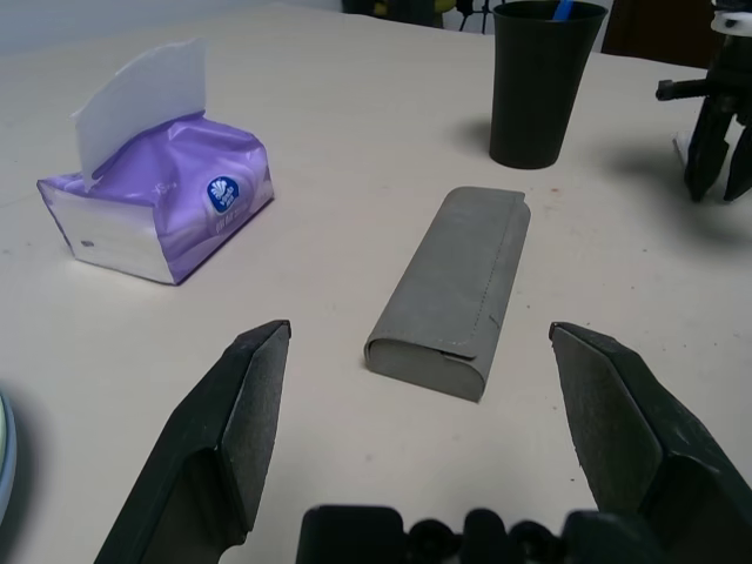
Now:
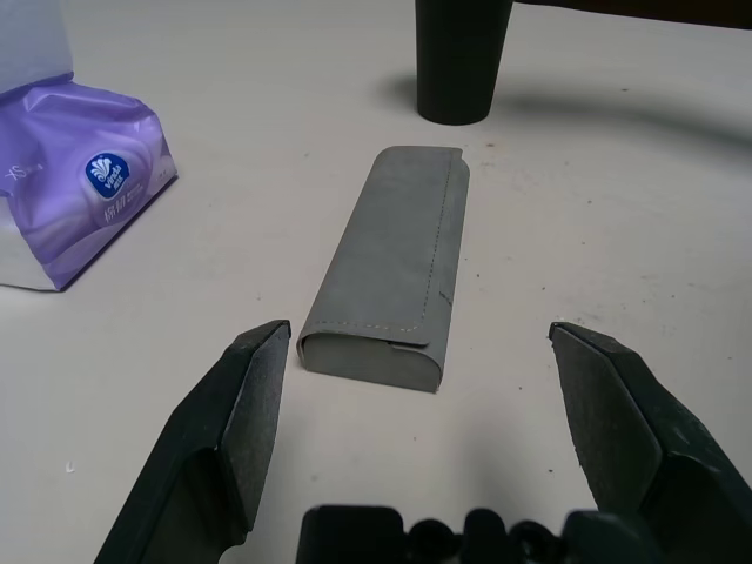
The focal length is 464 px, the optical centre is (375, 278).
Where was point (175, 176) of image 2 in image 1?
[272, 198]
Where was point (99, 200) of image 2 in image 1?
[214, 214]
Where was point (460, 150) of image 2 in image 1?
[522, 195]
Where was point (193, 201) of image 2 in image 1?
[285, 220]
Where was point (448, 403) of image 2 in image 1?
[491, 411]
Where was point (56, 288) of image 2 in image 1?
[174, 282]
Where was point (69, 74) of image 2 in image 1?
[202, 111]
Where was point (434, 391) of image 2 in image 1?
[476, 400]
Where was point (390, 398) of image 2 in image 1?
[438, 402]
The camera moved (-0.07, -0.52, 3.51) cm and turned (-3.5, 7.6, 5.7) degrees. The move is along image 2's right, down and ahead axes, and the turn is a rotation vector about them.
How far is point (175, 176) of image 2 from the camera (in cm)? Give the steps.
In image 1: (272, 198)
Lens distortion: small
Corrected for the turn = (272, 198) rotated by (3.5, -7.6, -5.7) degrees = (194, 179)
Parallax in x = 194 - 175 = 19 px
Pixels from centre = 194 - 375 = -181 px
Depth = (focal length · move right - pixels from centre · move ahead) / parallax = (464 · (-0.07) - (-181) · 3.51) / 19 = (-32.48 - (-635.31)) / 19 = 602.83 / 19 = 31.7 cm
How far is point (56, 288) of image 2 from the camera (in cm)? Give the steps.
In image 1: (174, 282)
Lens distortion: small
Corrected for the turn = (174, 282) rotated by (3.5, -7.6, -5.7) degrees = (96, 278)
Parallax in x = 96 - 56 = 40 px
Pixels from centre = 96 - 375 = -279 px
Depth = (focal length · move right - pixels from centre · move ahead) / parallax = (464 · (-0.07) - (-279) · 3.51) / 40 = (-32.48 - (-979.29)) / 40 = 946.81 / 40 = 23.7 cm
